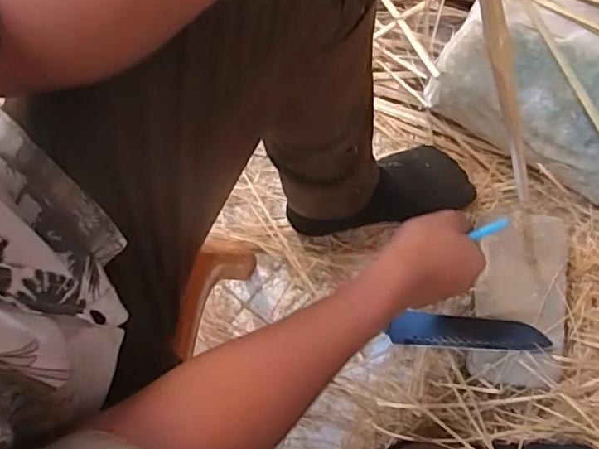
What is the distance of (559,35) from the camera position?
0.65 meters

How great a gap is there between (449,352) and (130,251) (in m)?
0.43

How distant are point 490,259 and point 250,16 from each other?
0.45 m

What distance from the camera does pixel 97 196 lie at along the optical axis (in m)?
0.38

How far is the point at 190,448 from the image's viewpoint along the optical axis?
0.33 m

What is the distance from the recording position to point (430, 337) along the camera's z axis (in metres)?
0.66

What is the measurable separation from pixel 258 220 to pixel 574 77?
43.1cm

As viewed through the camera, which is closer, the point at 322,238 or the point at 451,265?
the point at 451,265

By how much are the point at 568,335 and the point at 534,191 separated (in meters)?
0.20

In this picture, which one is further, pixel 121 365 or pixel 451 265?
pixel 451 265

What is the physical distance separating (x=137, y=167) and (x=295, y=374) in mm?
170

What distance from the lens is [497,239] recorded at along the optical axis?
0.67m

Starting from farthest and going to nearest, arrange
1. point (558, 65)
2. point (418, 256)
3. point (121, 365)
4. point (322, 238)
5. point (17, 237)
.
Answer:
point (322, 238) → point (558, 65) → point (418, 256) → point (121, 365) → point (17, 237)

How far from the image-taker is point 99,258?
37.8 centimetres

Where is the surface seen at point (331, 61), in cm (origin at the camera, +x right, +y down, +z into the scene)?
(2.5, -12.3, 41.9)

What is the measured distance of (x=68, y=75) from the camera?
334mm

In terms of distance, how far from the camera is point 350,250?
0.72 metres

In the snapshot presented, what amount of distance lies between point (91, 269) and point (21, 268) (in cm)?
7.9

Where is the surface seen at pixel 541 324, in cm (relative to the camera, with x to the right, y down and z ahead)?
(29.0, 12.0, 63.6)

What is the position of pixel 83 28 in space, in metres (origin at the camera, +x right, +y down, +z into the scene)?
(-0.111, -0.101, 0.297)

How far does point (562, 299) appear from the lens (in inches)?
25.27

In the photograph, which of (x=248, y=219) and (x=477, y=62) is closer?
(x=477, y=62)

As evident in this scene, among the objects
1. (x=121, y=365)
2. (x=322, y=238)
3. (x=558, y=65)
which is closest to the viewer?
(x=121, y=365)
